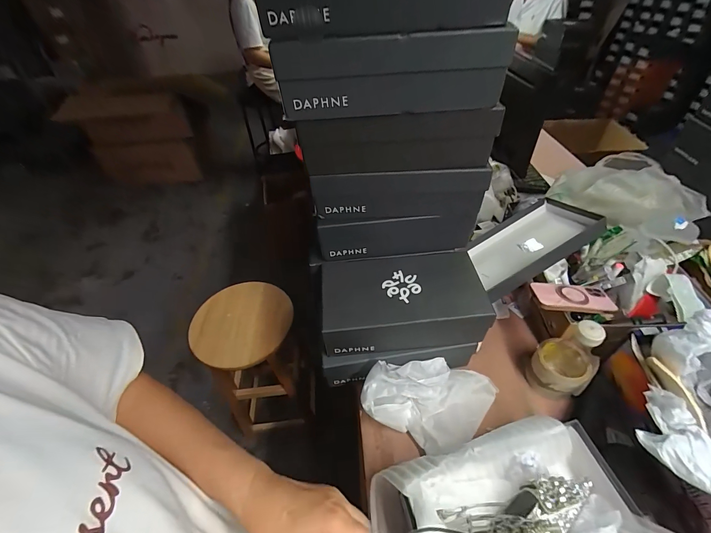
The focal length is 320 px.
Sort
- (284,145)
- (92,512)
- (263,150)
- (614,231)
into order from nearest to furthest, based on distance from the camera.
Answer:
(92,512) → (614,231) → (284,145) → (263,150)

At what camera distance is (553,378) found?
57.8cm

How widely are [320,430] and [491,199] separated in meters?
0.983

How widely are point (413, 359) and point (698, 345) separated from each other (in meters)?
0.416

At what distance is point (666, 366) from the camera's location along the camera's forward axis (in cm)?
47.4

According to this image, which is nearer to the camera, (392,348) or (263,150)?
(392,348)

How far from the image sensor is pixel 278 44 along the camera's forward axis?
0.410 meters

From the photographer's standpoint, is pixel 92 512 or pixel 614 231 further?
pixel 614 231

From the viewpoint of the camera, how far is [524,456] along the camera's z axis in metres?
0.496

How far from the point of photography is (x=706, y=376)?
0.462m

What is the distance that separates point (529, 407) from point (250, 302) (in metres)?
0.736

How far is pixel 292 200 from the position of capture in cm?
167.4

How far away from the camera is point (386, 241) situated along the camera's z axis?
62.3 centimetres

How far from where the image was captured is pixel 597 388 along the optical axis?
23.36 inches

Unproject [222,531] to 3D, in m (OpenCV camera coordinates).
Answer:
(-0.126, 0.250, 0.310)

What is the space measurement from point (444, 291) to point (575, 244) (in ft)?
1.007

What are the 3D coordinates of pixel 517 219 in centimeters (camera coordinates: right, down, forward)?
(40.5, -11.7, 78.6)

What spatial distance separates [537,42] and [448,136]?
7.446ft

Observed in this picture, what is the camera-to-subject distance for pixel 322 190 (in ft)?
1.768

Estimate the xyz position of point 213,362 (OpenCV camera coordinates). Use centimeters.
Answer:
(-35.7, 24.0, 82.2)

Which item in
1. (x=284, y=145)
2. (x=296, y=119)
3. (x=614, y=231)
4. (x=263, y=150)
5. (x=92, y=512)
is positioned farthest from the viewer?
(x=263, y=150)

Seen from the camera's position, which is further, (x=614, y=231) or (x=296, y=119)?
(x=614, y=231)

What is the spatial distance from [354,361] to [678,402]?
1.567ft
